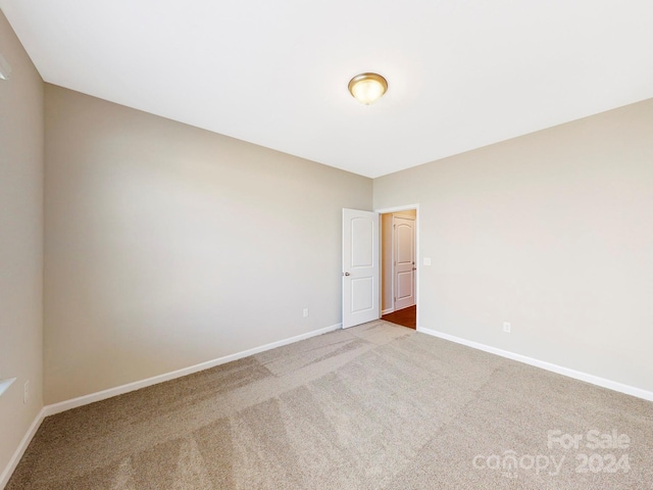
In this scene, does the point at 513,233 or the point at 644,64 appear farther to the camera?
the point at 513,233

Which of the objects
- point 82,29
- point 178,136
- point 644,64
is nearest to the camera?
point 82,29

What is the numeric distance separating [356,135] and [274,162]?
1.13m

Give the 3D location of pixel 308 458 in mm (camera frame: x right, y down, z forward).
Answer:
(-113, 1347, 1493)

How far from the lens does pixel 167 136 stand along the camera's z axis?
7.88ft

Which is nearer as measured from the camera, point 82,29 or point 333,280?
point 82,29

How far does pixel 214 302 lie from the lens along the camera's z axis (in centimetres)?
268

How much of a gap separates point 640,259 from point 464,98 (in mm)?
2124

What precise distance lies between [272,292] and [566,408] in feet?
9.91

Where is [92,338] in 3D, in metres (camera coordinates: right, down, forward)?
(-2.02, 0.81, 2.04)

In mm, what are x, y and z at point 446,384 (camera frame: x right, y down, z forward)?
(1165, 1354, 2303)

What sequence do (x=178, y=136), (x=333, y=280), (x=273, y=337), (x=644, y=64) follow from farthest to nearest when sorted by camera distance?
(x=333, y=280) > (x=273, y=337) > (x=178, y=136) > (x=644, y=64)

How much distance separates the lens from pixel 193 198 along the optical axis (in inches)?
99.8

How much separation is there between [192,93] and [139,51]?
436 mm

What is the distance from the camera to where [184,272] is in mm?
2482

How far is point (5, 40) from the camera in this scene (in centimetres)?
137

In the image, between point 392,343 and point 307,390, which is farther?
point 392,343

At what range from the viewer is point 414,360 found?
278 cm

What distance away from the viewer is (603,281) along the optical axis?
2268 millimetres

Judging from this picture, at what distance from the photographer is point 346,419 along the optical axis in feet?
6.03

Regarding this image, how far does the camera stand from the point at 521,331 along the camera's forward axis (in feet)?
9.07

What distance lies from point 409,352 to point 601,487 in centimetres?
174

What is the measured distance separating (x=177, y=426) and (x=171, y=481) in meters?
0.49
